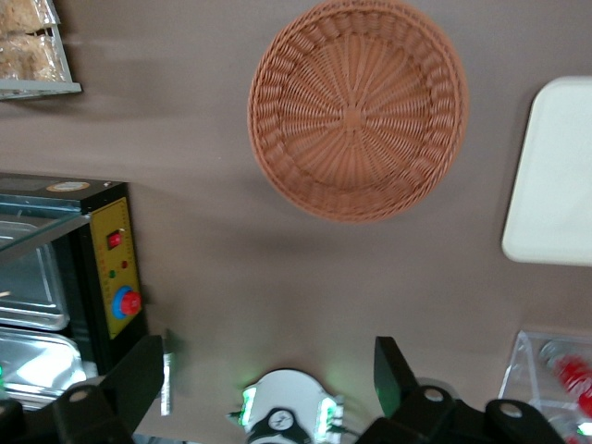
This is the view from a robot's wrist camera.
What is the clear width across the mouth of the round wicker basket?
~27.5 centimetres.
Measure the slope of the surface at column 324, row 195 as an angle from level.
~53 degrees.
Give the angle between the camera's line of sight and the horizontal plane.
~68 degrees.
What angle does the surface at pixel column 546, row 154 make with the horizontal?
~2 degrees.
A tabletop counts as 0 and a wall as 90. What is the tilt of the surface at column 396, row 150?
~4 degrees.
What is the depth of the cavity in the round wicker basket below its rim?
~5.0 centimetres.
